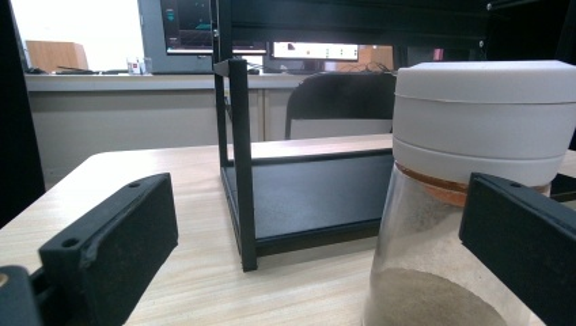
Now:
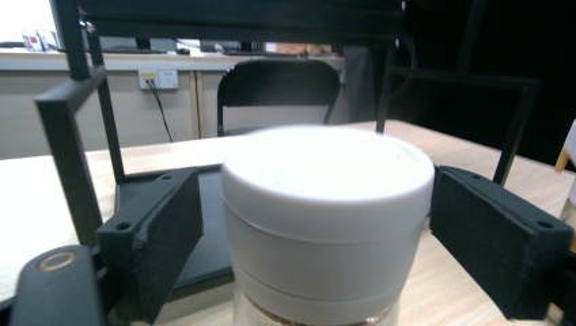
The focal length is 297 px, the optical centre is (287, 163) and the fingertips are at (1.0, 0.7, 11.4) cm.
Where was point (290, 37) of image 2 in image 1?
[372, 39]
